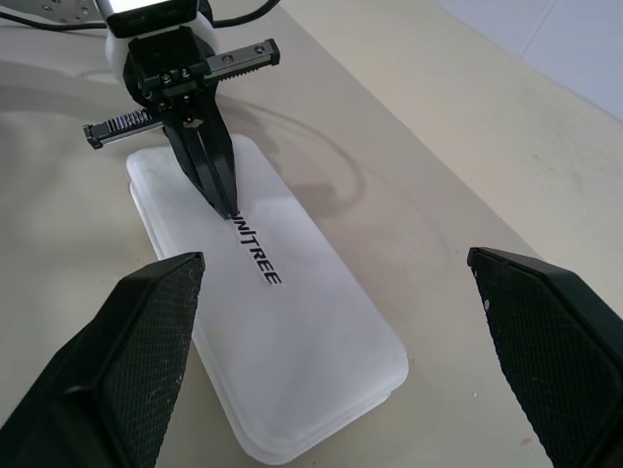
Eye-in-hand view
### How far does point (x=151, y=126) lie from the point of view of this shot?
23.0 centimetres.

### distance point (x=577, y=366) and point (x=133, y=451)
7.3 centimetres.

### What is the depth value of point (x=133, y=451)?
6.2 centimetres.

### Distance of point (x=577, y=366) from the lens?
6.3 centimetres.

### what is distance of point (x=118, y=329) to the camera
6.2 centimetres.

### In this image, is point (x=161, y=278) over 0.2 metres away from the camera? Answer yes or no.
No.

